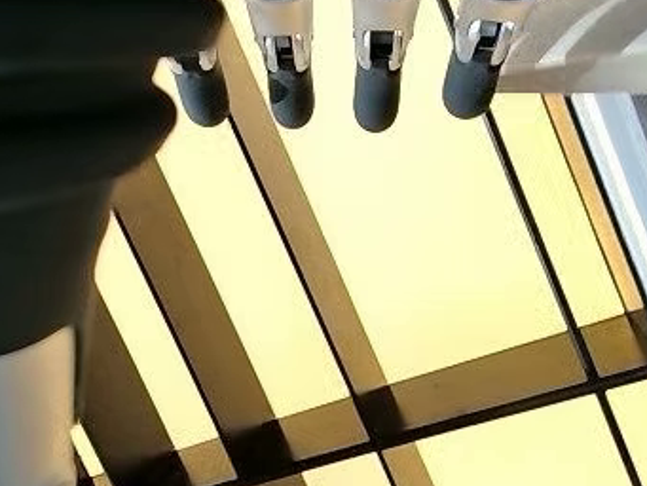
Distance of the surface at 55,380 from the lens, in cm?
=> About 6.4cm.
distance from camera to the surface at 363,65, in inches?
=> Roughly 6.8in.
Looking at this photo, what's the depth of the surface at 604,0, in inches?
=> Roughly 6.9in from the viewpoint.
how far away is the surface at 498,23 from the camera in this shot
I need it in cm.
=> 13.4cm.
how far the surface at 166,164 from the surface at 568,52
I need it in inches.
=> approx 30.0in
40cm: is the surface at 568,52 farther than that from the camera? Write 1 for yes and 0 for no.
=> 0
